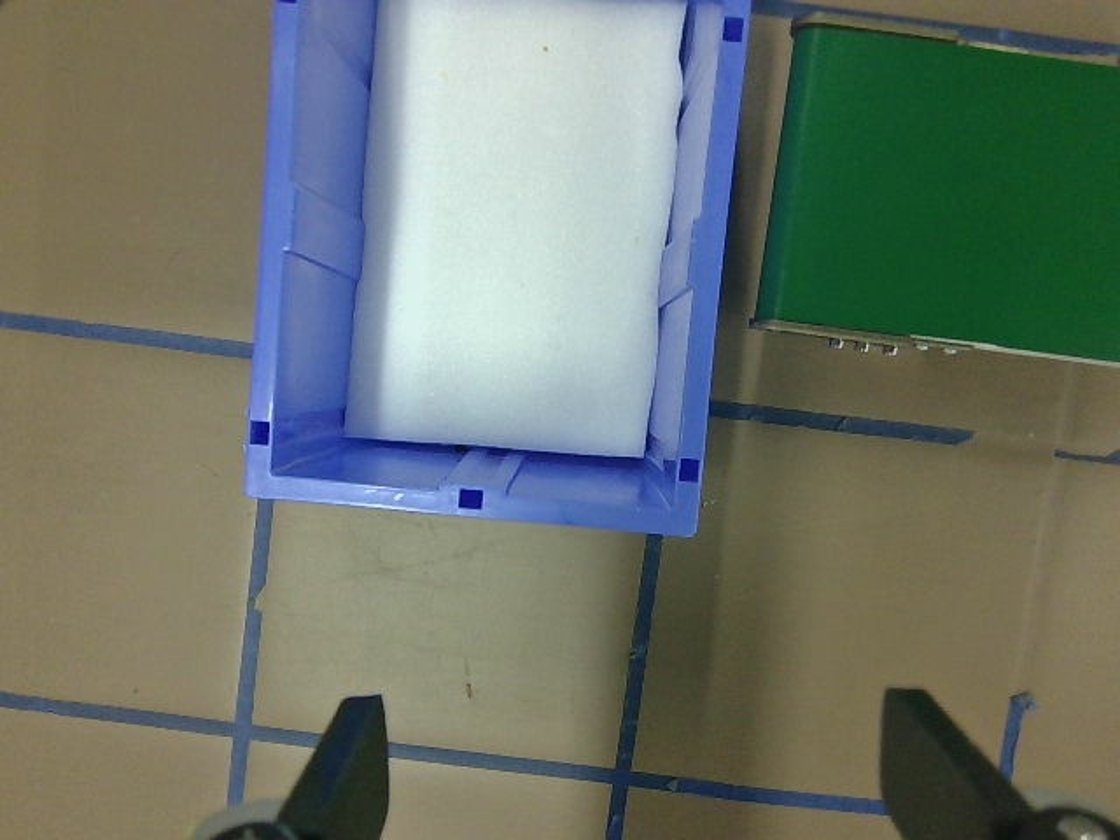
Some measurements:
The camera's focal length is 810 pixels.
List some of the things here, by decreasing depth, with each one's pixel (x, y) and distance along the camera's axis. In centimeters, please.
1. white foam sheet: [522, 153], 44.6 cm
2. blue plastic bin: [298, 448], 38.7 cm

